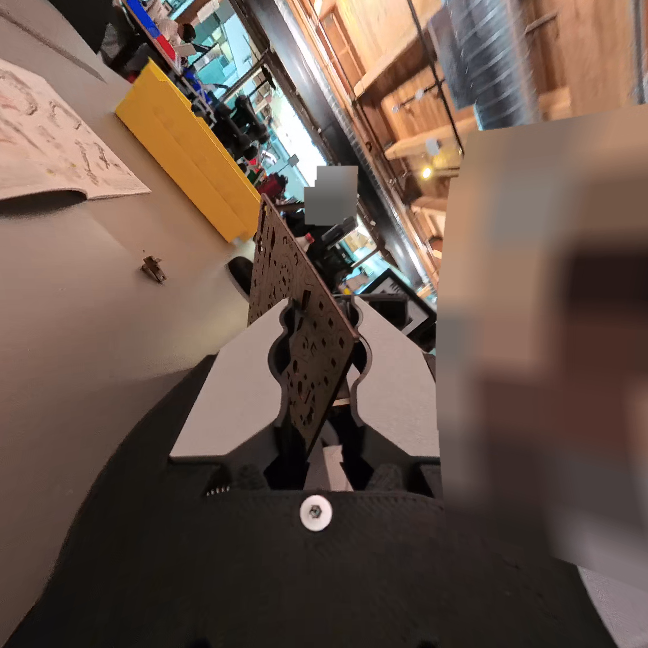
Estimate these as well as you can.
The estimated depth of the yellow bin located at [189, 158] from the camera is 0.486 metres.
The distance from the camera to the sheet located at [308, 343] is 0.140 metres.
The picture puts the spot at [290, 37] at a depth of 4.972 metres.
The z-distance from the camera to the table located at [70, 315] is 0.160 metres.
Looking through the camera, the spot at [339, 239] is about 2.069 metres away.
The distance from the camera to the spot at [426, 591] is 0.041 metres.
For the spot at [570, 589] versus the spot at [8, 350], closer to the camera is the spot at [570, 589].
